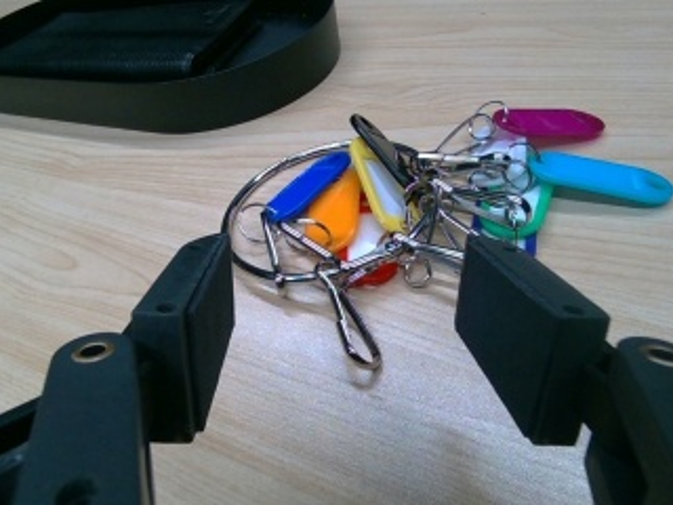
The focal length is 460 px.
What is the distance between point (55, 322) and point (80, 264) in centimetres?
3.0

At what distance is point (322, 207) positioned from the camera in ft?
0.583

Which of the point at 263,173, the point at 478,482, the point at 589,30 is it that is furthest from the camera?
the point at 589,30

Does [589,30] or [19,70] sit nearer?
[589,30]

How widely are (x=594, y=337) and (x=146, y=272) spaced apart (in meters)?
0.155

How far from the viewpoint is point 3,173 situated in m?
0.245

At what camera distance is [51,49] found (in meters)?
0.311

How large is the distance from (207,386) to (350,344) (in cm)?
5.9

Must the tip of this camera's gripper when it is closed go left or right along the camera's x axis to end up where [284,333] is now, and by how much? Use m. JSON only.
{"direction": "left", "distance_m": 0.019}

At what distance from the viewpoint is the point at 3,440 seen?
0.198ft

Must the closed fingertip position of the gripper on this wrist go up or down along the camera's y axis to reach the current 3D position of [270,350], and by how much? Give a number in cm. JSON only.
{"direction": "down", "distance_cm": 2.5}

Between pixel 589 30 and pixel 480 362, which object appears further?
pixel 589 30

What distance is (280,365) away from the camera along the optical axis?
0.142 metres

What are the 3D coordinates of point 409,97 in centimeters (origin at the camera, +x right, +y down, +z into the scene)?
(3.7, -7.9, 23.7)

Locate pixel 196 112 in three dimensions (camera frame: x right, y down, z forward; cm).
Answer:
(-7.3, -7.3, 23.4)

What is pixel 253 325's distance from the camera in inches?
6.03

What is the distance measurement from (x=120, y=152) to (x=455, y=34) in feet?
0.678

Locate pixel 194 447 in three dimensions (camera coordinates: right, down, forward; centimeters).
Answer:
(-4.0, 5.5, 12.7)

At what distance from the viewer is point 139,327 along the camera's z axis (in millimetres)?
69

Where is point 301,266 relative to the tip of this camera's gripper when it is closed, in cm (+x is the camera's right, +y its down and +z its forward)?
(-1.5, -0.1, 5.4)

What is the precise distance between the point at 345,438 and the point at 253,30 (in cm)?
28.8

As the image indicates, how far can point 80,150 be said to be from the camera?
24.9 cm

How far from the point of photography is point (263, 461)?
12.2 cm

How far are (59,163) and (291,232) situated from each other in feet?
0.543

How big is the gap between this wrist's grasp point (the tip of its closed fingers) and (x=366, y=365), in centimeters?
3.1

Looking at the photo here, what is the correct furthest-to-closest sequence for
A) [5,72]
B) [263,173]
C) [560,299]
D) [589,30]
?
[5,72] → [589,30] → [263,173] → [560,299]

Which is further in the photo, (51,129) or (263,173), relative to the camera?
(51,129)
